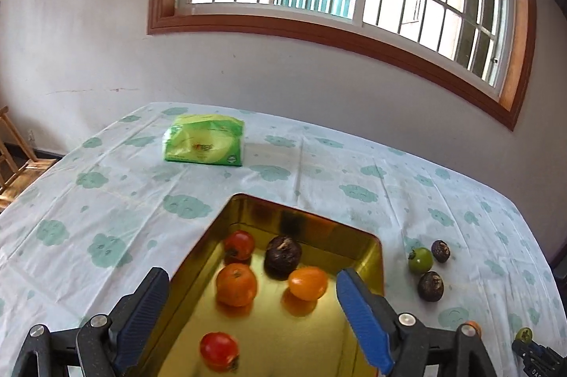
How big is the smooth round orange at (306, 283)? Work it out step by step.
True size: about 3.7 cm
Endpoints: (298, 299), (317, 266)
Size in the image = sqrt((317 - 298)^2 + (299 - 266)^2) = 38 px
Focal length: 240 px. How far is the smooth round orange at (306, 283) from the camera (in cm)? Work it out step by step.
Distance = focal length * true size / size in the image = 240 * 3.7 / 38 = 23.4 cm
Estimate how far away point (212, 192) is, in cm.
34.8
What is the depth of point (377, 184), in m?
0.42
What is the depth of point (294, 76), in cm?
73.1
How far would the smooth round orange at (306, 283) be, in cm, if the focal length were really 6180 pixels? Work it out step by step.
Distance = focal length * true size / size in the image = 6180 * 3.7 / 38 = 601.7 cm
